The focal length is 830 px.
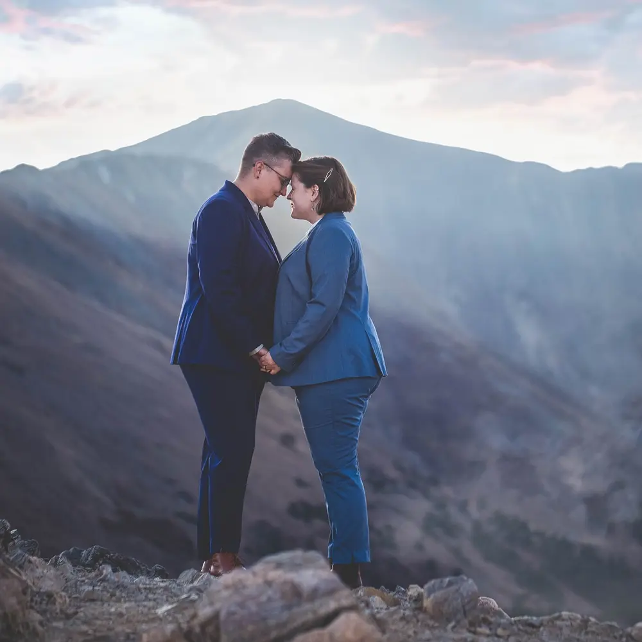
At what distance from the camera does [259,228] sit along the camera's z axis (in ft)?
10.8

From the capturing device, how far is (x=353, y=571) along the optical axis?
119 inches

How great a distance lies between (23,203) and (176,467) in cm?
558

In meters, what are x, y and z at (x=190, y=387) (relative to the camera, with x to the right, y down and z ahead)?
(-0.51, 0.26, 3.26)

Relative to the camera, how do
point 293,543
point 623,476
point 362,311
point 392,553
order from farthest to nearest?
point 623,476
point 392,553
point 293,543
point 362,311

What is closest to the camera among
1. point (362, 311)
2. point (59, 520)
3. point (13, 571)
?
point (13, 571)

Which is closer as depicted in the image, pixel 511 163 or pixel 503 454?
pixel 503 454

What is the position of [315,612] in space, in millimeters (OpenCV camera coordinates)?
(-14, 748, 2129)

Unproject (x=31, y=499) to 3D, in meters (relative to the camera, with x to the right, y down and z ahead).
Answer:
(-3.17, 1.96, 9.09)

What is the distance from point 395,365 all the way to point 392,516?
125 inches

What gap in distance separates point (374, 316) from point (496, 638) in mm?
13835

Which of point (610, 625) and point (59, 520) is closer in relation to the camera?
point (610, 625)

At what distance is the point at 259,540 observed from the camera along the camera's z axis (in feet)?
38.4

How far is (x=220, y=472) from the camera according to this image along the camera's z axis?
10.4 feet

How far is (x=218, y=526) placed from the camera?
318 cm

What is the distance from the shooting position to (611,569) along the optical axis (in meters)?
17.8

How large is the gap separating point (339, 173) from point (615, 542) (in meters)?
17.3

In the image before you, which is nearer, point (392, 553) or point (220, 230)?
point (220, 230)

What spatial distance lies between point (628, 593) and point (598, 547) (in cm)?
108

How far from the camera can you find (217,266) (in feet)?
10.1

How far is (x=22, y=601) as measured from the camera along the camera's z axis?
2523mm

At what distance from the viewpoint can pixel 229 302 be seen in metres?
3.06

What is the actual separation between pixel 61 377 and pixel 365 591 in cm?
812
